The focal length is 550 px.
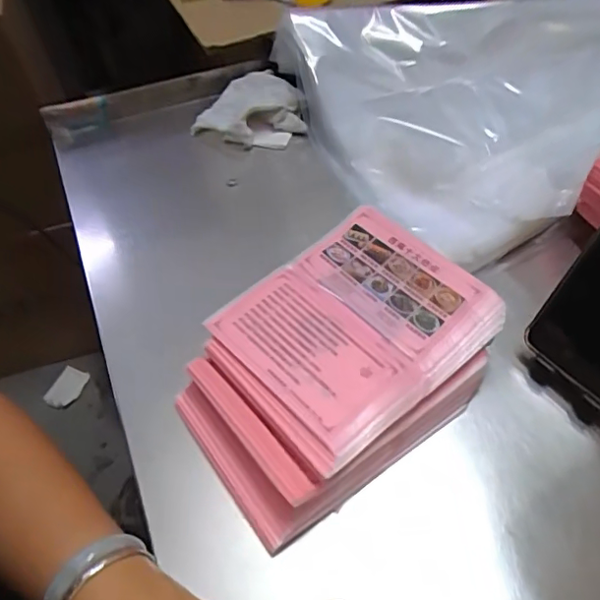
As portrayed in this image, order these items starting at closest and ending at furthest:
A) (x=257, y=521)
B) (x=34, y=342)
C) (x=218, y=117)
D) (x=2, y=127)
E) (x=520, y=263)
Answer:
(x=257, y=521), (x=520, y=263), (x=218, y=117), (x=2, y=127), (x=34, y=342)

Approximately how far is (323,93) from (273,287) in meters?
0.27

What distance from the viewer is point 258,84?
23.82 inches

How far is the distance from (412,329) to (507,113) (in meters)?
0.28

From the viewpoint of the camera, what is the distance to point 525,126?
20.83 inches

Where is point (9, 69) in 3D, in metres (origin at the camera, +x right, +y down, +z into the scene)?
(-0.406, -0.322, 0.763)

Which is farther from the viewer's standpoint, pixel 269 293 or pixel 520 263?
pixel 520 263

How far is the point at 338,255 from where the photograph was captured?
414 millimetres

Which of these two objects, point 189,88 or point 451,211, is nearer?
point 451,211

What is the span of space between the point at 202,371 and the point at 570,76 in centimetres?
47.0

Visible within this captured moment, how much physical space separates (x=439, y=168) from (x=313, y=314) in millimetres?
201

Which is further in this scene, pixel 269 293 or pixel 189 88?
pixel 189 88

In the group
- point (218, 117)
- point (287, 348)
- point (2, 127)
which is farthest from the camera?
point (2, 127)

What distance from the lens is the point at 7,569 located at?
332 millimetres

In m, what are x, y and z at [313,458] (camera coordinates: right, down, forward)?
(0.008, 0.091, 0.314)

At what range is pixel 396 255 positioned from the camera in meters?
0.41

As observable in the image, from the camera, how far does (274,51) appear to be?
1.913 ft

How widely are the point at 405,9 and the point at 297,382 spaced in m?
0.45

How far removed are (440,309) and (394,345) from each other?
43 mm

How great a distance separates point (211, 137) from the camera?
57.8 centimetres

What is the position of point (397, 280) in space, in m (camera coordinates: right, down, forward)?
(0.071, -0.014, 0.394)

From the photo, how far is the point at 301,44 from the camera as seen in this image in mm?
566

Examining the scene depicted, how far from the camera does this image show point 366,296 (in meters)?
0.39
